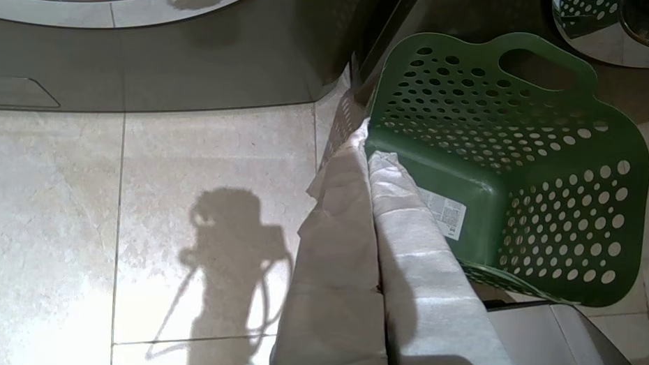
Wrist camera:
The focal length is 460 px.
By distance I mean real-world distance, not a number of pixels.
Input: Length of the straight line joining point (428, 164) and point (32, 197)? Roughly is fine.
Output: roughly 694 millimeters
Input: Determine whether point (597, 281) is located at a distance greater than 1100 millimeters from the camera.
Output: no
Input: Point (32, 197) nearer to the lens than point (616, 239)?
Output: no
